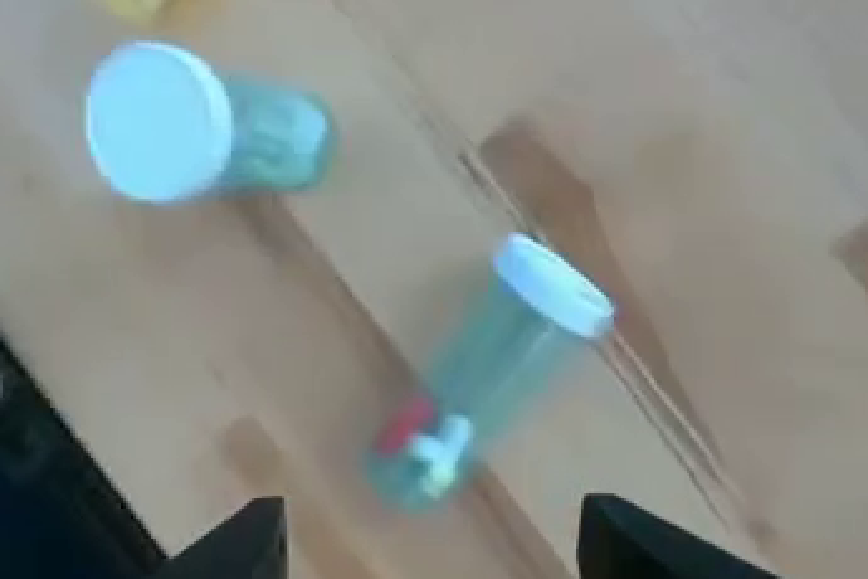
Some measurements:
Looking at the wrist feed, should the fingers be moved up or down to point at the upright white-capped bottle seen at 197,127? Return JSON.
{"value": "up"}
Is the gripper going to be short of the greenish bottle seen at 484,368 even after moving 200 millimeters in the direction it points? Return JSON.
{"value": false}
How much lateral travel brings the tool tip in line with the upright white-capped bottle seen at 197,127? (in mm) Return JSON. Positive means right.
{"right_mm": -40}
